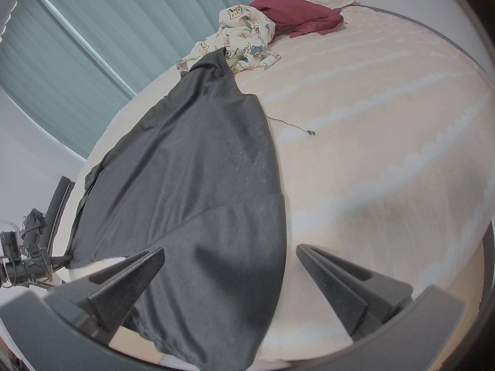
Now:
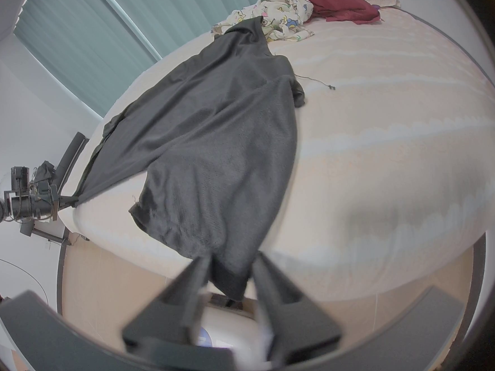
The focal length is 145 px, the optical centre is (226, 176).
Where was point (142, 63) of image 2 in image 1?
[118, 101]
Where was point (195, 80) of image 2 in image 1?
[166, 130]
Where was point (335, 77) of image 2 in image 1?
[313, 115]
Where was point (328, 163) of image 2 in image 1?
[316, 239]
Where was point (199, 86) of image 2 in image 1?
[170, 136]
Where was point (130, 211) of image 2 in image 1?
hidden
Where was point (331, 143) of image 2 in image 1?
[317, 213]
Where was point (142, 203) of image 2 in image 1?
hidden
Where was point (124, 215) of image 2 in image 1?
hidden
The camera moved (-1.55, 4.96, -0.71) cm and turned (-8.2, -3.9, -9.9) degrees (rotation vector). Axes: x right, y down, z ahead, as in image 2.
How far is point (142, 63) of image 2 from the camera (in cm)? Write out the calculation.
Same point in image 1: (118, 101)
Lens distortion: too large to triangulate
Depth ≈ 128.4 cm
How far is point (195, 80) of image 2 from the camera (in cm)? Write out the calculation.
Same point in image 1: (166, 130)
Lens distortion: too large to triangulate
Depth ≈ 25.2 cm
